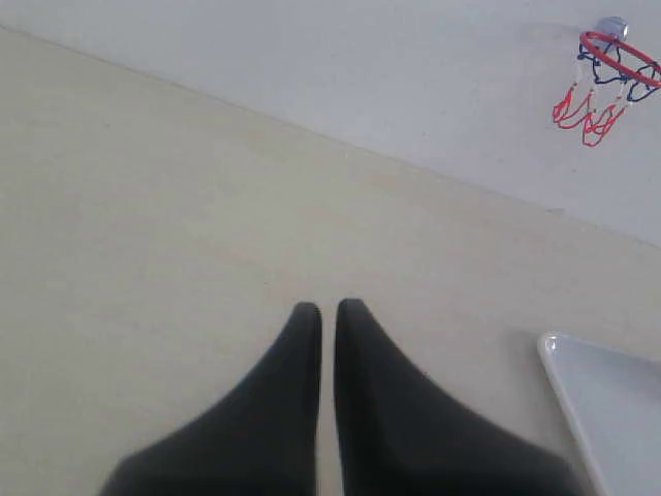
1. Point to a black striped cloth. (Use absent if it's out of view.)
absent
